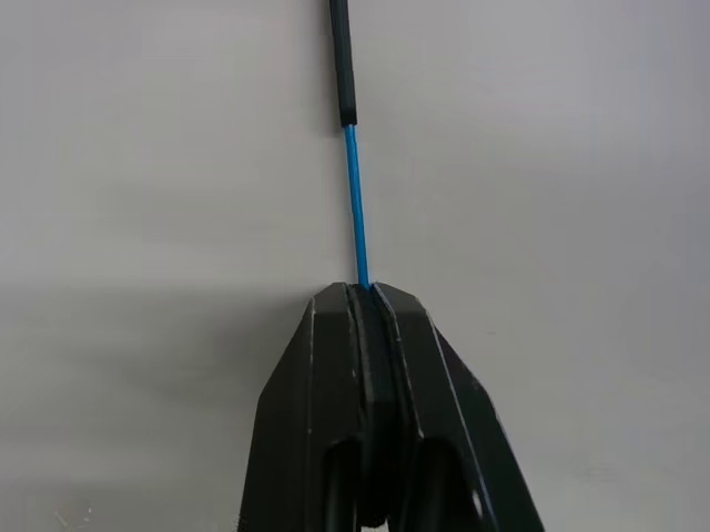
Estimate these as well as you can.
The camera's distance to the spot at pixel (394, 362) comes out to 68 mm.
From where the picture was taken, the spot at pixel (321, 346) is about 68 mm away.
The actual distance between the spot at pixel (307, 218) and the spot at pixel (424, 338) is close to 43 mm.
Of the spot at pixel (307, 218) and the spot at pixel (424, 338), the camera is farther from the spot at pixel (307, 218).
